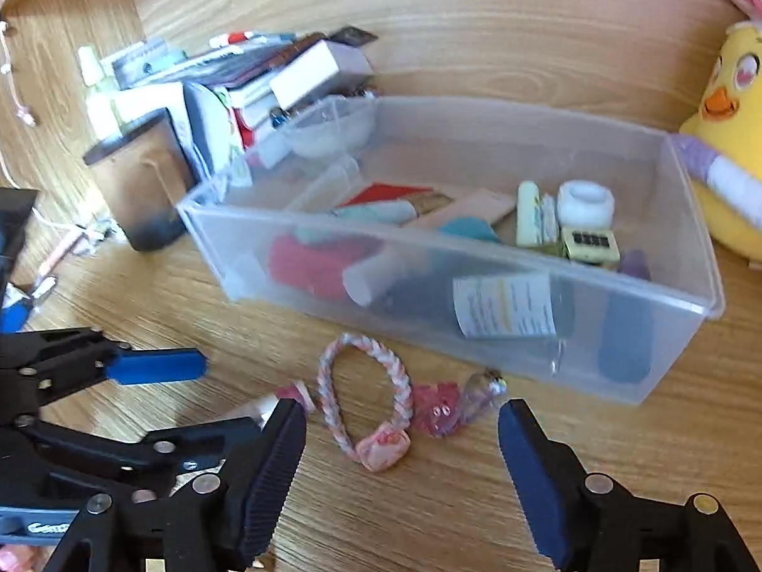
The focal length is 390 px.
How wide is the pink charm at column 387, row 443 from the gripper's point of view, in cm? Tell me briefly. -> Around 2.3 cm, I'd say.
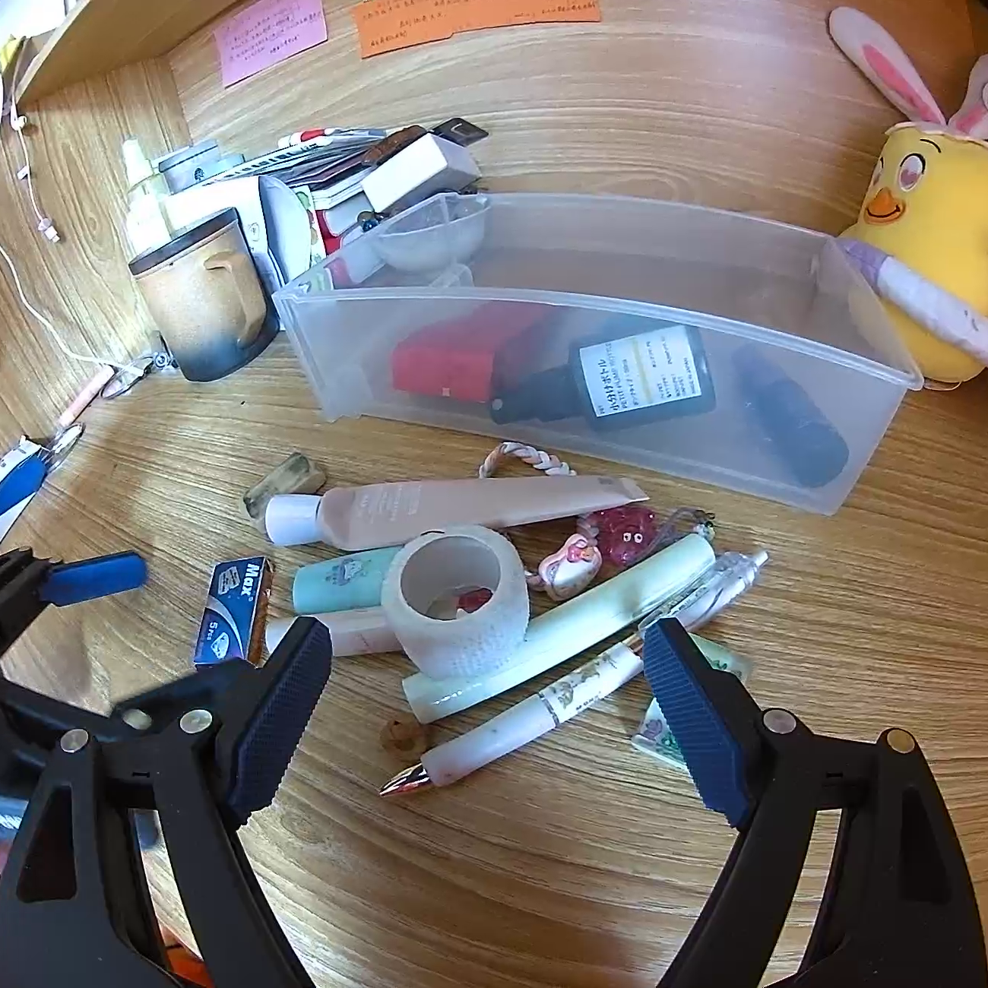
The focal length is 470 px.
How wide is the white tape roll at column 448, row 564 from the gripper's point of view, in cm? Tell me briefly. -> Around 3.6 cm, I'd say.
